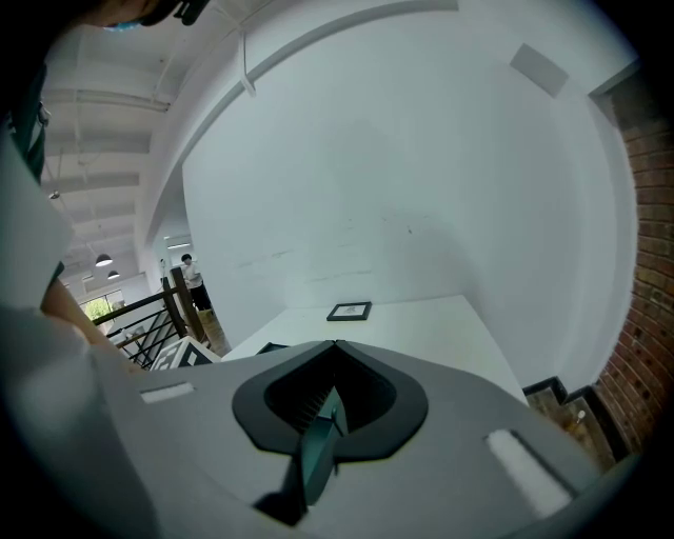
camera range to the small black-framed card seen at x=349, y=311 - 58.4 centimeters
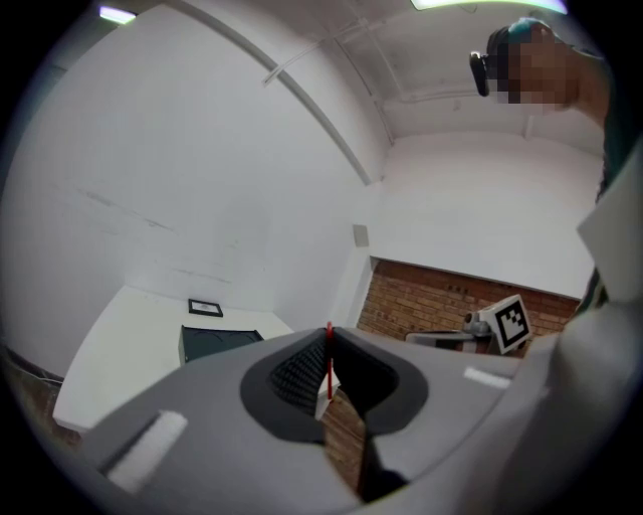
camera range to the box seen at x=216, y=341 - 32.2 centimeters
